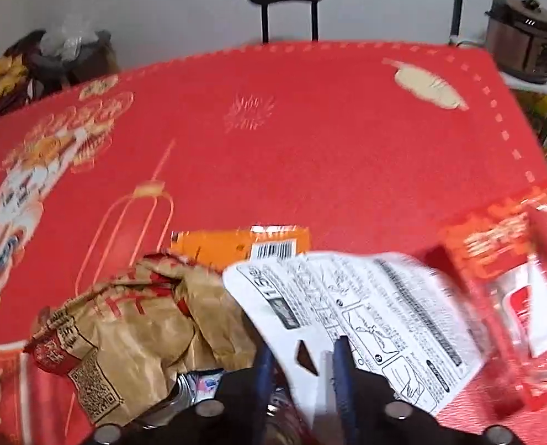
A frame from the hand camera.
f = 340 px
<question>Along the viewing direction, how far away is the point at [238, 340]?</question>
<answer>approximately 17.1cm</answer>
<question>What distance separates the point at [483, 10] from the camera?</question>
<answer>approximately 97.2cm</answer>
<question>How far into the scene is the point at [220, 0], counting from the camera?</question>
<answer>approximately 108.8cm</answer>
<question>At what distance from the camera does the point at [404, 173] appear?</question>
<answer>approximately 29.6cm</answer>
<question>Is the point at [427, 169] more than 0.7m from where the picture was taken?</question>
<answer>nope</answer>
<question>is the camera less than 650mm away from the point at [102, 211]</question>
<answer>yep</answer>
